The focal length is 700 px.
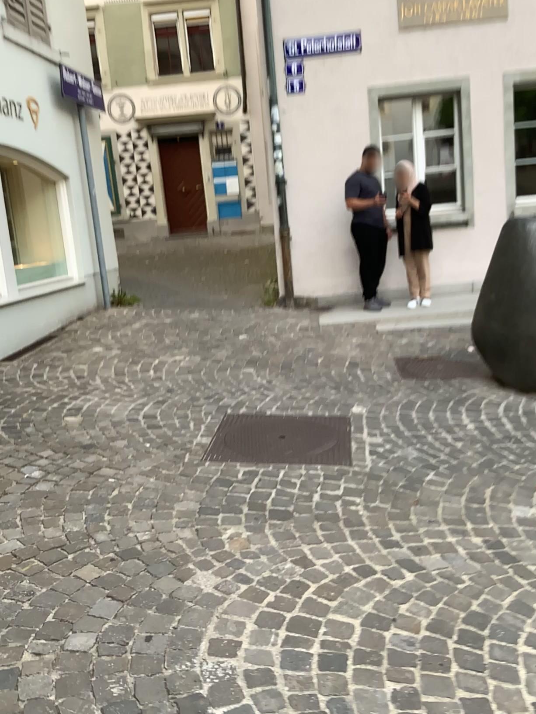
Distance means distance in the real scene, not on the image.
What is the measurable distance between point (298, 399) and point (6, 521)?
219 cm

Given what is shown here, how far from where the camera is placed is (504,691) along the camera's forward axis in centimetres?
213

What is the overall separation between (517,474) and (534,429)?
2.29ft

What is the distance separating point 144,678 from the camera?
6.98ft

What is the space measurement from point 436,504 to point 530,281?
6.77 feet

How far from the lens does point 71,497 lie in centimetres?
336

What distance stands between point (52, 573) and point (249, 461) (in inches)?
52.7

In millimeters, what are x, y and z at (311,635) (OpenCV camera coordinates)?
(144, 926, 2348)

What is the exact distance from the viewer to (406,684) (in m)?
2.14

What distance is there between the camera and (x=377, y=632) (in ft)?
7.76

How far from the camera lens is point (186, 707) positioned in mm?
2007

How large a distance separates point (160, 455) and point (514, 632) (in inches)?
82.7

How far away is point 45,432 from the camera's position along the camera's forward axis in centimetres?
423

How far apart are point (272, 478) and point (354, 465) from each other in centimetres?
46

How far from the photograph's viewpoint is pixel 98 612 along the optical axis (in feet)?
8.05

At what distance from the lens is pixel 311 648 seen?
2.28 meters

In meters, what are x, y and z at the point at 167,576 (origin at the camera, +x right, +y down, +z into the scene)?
(-0.38, 0.84, 2.69)

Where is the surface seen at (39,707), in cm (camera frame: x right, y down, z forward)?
(-65, 99, 200)
